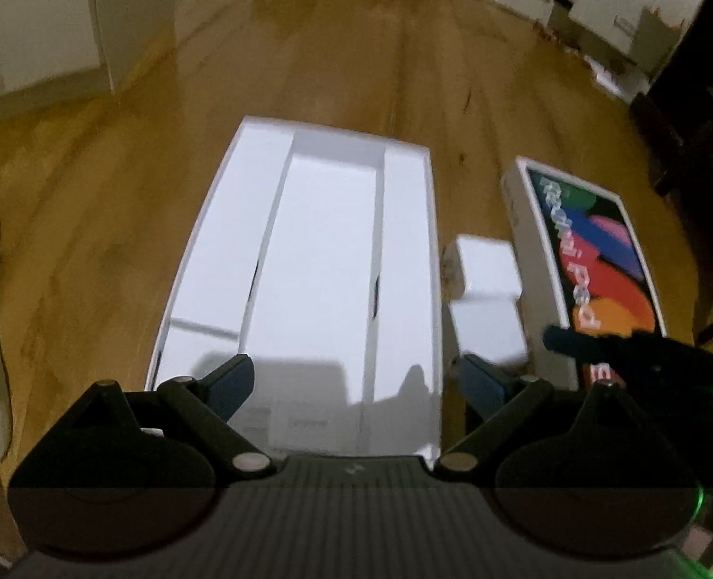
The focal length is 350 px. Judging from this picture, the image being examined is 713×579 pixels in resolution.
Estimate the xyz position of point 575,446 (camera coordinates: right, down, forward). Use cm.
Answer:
(4.8, 3.4, 6.1)

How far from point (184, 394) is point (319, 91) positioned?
0.348 metres

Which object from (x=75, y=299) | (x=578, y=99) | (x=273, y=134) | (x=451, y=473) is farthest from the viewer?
(x=578, y=99)

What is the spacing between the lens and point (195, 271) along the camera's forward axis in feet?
0.661

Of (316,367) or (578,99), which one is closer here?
(316,367)

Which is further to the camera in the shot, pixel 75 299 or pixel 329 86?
pixel 329 86

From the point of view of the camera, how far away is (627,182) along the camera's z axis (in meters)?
0.429

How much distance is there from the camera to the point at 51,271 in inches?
7.72

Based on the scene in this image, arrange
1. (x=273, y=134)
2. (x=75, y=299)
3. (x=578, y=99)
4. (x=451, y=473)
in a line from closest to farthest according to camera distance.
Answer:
(x=451, y=473) < (x=75, y=299) < (x=273, y=134) < (x=578, y=99)

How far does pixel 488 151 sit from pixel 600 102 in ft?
1.925

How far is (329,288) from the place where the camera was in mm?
233

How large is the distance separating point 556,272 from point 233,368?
0.740ft

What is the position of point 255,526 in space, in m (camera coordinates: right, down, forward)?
(-0.016, 0.038, 0.046)

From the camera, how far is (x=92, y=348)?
0.182 metres

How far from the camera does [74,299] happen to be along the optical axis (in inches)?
7.56

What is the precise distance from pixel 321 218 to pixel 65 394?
0.223 m

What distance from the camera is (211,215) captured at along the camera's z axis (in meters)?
0.223

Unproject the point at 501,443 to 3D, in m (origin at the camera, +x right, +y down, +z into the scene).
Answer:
(0.032, 0.034, 0.069)

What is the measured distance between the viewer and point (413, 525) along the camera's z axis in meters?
0.047

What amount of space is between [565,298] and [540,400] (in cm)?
17.1

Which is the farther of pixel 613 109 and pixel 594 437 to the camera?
pixel 613 109

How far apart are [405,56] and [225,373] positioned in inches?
19.49

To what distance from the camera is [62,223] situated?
0.214 meters
